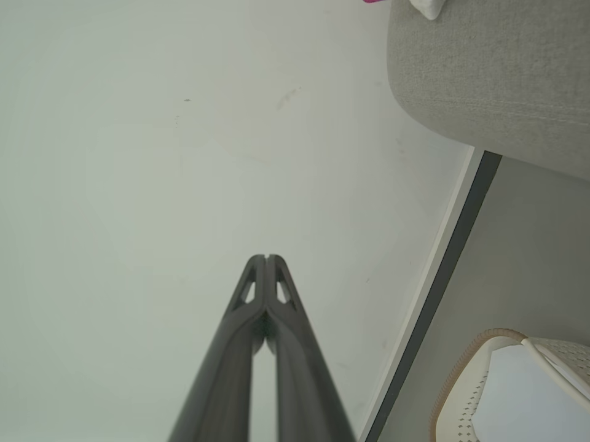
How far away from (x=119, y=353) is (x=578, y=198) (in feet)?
3.145

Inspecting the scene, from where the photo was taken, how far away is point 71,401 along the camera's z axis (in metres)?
0.712

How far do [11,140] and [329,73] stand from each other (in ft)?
1.837

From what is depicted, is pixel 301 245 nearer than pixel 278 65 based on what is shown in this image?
No

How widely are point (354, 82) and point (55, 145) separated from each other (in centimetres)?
53.0

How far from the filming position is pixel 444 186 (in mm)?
628

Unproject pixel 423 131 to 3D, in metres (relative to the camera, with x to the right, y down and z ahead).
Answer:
(0.233, -0.164, 0.580)

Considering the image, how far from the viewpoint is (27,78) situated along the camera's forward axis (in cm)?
45.3

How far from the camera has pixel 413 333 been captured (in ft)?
2.464

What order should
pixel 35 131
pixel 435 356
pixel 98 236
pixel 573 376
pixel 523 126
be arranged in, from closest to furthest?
1. pixel 523 126
2. pixel 573 376
3. pixel 35 131
4. pixel 98 236
5. pixel 435 356

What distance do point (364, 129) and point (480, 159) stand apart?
9.39 inches

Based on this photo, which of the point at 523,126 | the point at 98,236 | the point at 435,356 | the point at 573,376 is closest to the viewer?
the point at 523,126

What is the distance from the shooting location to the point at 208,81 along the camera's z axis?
49.8 centimetres

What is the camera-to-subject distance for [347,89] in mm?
535

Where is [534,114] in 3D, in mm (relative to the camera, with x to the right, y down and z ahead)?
(155, -69, 206)

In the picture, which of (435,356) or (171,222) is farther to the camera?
(435,356)

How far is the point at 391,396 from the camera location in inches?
32.81

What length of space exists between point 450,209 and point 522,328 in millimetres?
254

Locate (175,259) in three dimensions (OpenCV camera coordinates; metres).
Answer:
(-0.252, 0.080, 0.604)

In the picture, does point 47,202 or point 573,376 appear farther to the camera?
point 47,202

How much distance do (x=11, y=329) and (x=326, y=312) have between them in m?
0.741

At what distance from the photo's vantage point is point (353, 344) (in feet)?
2.465

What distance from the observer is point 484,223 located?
0.655 m
